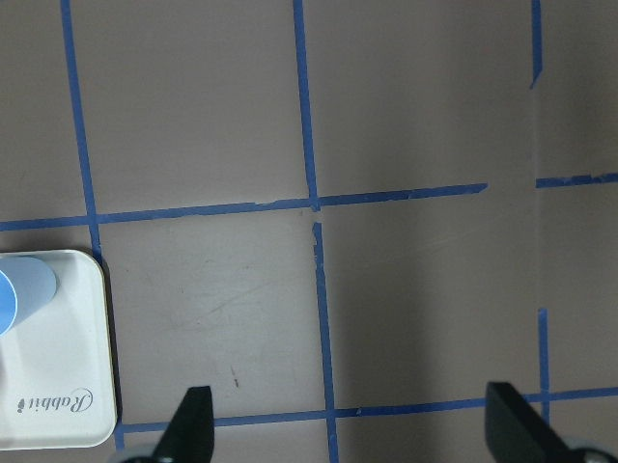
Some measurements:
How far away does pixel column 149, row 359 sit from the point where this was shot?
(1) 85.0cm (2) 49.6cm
2
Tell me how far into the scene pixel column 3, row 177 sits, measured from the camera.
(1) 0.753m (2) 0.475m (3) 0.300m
2
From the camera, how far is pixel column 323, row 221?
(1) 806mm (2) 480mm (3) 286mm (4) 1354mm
2
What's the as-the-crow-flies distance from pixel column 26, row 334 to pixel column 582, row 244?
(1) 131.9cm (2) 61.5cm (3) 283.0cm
2
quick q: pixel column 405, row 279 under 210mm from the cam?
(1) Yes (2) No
2
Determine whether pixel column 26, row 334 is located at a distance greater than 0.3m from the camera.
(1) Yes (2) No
1
